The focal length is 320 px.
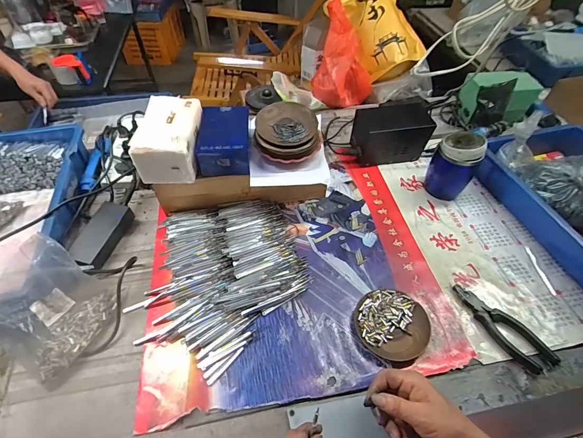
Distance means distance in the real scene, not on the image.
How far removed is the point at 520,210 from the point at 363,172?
0.33 metres

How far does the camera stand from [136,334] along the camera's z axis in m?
0.51

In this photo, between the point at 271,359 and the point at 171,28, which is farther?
the point at 171,28

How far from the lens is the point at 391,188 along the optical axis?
715mm

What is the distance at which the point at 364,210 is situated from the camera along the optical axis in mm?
682

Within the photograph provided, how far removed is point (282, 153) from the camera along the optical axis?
0.59 m

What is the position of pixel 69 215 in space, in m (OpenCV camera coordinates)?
(-0.429, -0.007, 0.617)

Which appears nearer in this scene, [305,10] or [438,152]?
[438,152]

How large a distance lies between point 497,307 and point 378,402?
0.29 meters

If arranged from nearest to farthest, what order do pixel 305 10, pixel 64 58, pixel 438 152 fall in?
1. pixel 438 152
2. pixel 64 58
3. pixel 305 10

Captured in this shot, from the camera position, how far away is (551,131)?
0.90 metres

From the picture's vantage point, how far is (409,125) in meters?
0.73

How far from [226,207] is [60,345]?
343 millimetres

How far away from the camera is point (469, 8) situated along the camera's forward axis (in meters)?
1.08

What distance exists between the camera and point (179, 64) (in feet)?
7.21

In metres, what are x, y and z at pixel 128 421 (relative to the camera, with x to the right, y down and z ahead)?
(-0.219, 0.273, 0.431)

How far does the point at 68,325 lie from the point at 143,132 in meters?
0.32

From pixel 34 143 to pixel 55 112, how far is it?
487mm

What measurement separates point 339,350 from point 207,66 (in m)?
1.47

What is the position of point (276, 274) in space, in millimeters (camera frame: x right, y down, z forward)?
(-26, 96, 557)

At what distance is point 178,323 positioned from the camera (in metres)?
0.51

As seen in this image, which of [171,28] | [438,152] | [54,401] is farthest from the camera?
[171,28]

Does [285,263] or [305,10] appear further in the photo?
[305,10]
